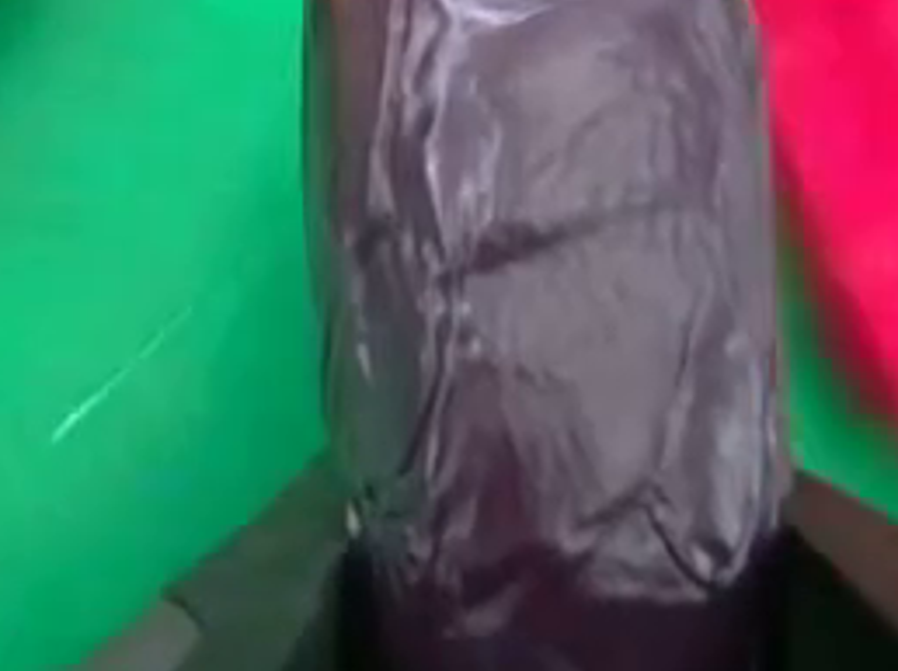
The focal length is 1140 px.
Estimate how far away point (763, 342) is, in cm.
8.5
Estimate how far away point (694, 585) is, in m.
0.08
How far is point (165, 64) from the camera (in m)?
0.15
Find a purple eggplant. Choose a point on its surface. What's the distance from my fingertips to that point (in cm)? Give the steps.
Where the fingertips would meet: pixel (522, 512), depth ≈ 10.9 cm
Purple eggplant: pixel (541, 213), depth ≈ 8.1 cm
Ahead = object depth - fingertip depth = 8.1 - 10.9 = -2.8 cm
Right of the fingertips ≈ -0.1 cm
Down from the fingertips ≈ -2.6 cm
Total distance = √(ahead² + right² + down²) = √((-2.8)² + (-0.1)² + (-2.6)²) = 3.8 cm
